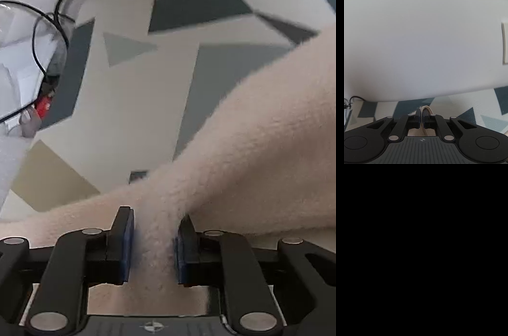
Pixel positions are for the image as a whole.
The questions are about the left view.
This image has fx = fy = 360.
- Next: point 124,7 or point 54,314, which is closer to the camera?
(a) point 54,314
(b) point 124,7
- a
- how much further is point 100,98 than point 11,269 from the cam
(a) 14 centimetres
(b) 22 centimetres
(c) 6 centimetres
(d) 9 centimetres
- b
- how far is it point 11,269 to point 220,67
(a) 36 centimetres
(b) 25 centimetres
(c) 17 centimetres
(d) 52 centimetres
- b
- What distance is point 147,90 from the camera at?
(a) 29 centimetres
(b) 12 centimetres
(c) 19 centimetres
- a
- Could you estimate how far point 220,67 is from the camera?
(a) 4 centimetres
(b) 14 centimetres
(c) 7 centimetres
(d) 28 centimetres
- d
